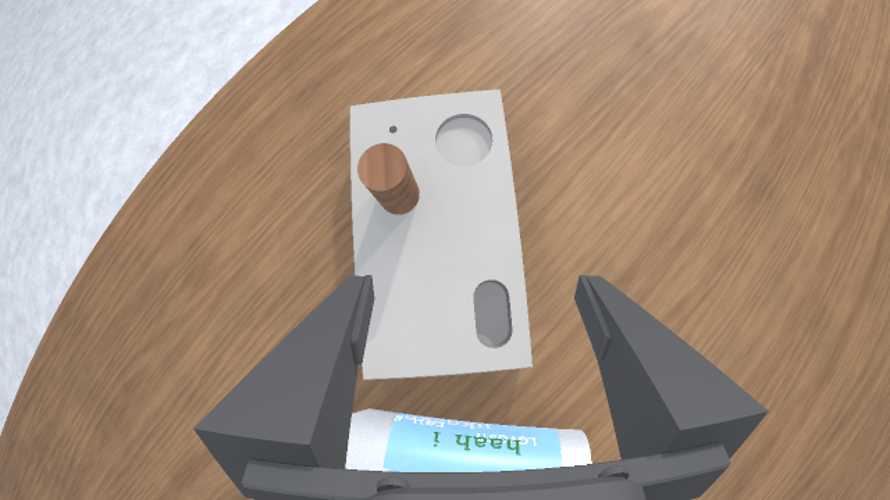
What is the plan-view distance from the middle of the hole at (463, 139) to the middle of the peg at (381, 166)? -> 4 cm
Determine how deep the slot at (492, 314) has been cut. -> 2 cm
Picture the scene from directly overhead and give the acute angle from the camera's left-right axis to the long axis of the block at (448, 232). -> 85°
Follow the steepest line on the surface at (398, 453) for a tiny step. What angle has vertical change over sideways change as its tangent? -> 35°
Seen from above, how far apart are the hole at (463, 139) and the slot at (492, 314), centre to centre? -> 9 cm
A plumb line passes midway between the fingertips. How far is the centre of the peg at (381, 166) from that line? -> 6 cm
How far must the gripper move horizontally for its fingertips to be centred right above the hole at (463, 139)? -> 8 cm
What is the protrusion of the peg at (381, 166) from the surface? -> 4 cm
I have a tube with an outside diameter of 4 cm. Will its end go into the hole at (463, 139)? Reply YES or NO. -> NO
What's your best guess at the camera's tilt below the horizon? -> 81°
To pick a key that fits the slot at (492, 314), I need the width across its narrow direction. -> 2 cm
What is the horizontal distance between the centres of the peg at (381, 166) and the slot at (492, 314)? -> 8 cm
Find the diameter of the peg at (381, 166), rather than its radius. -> 2 cm
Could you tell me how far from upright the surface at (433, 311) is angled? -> 90°
